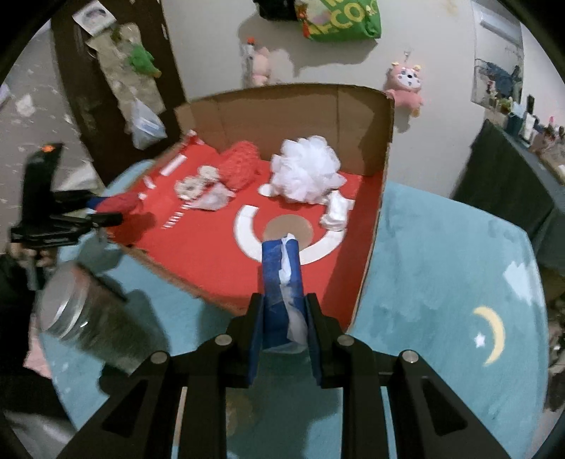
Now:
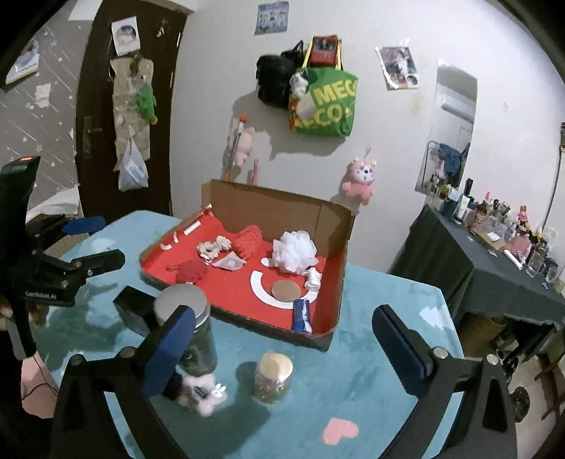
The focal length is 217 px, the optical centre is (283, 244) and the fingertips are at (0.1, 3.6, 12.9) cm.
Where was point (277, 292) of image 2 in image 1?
[270, 236]
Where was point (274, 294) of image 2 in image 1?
[267, 240]
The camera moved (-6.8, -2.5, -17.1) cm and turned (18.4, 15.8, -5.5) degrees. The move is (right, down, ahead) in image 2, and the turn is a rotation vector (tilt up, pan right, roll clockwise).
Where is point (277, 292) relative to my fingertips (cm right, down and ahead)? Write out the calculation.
In image 1: (270, 236)
Lens distortion: small
With the camera's turn undone = (270, 236) rotated by (-18.4, -15.8, 5.5) degrees = (202, 305)
Disparity in x = 202 − 277 = -75 px
Pixels from centre = 202 − 283 = -81 px
Depth = (focal length × move right − pixels from centre × move ahead) / disparity = (217 × (-6.8) − (-81) × (-17.1)) / (-75) = (-1475.6 − 1385.1) / (-75) = -2860.7 / (-75) = 38.1 cm
Right of the camera = (x − centre x) × depth / focal length = (277 − 283) × 38.1 / 217 = -1.1 cm
Down from the camera = (y − centre y) × depth / focal length = (292 − 244) × 38.1 / 217 = 8.4 cm
From the fingertips = (right, down, depth) − fingertips = (-1.1, 8.4, 38.1) − (0.1, 3.6, 12.9) = (-1.2, 4.8, 25.2) cm
Between the fingers? no
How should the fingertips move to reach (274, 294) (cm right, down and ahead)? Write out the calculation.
In image 1: (267, 240)
Lens distortion: small
With the camera's turn undone = (267, 240) rotated by (-18.4, -15.8, 5.5) degrees = (198, 309)
Disparity in x = 198 − 274 = -76 px
Pixels from centre = 198 − 283 = -85 px
Depth = (focal length × move right − pixels from centre × move ahead) / disparity = (217 × (-6.8) − (-85) × (-17.1)) / (-76) = (-1475.6 − 1453.5) / (-76) = -2929.1 / (-76) = 38.5 cm
Right of the camera = (x − centre x) × depth / focal length = (274 − 283) × 38.5 / 217 = -1.6 cm
Down from the camera = (y − centre y) × depth / focal length = (294 − 244) × 38.5 / 217 = 8.9 cm
From the fingertips = (right, down, depth) − fingertips = (-1.6, 8.9, 38.5) − (0.1, 3.6, 12.9) = (-1.7, 5.3, 25.6) cm
Between the fingers? no
